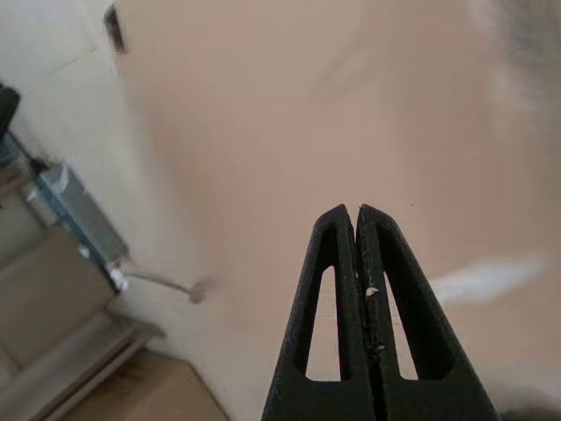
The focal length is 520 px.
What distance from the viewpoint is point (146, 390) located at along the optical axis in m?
1.229

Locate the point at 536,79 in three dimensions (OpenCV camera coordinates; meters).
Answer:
(0.180, -0.092, 0.358)

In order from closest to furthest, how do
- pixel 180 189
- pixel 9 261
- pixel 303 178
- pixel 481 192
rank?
pixel 481 192
pixel 303 178
pixel 180 189
pixel 9 261

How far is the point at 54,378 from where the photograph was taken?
49.55 inches

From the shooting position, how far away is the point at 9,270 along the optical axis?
1.194 metres

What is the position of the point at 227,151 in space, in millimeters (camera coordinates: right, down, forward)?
(-63, -70, 632)

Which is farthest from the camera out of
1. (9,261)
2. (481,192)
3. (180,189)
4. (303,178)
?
(9,261)

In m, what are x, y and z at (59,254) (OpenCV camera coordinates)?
(-0.517, 0.106, 1.238)

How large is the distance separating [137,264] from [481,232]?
0.777m

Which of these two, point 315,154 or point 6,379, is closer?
point 315,154

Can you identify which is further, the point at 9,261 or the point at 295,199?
the point at 9,261

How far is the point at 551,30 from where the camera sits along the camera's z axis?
13.11 inches

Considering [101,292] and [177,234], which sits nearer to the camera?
[177,234]

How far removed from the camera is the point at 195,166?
0.700m

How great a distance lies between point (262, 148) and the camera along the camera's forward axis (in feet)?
1.939

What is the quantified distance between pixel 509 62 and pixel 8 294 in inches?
46.41

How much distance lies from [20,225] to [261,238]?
736 mm

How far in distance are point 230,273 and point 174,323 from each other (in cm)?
39.6

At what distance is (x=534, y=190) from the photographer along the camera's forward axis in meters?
0.411

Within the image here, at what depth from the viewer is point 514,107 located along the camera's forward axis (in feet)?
1.246

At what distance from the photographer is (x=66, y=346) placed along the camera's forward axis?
1269 mm

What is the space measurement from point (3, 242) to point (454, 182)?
106.8cm

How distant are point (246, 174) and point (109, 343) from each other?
2.812 feet
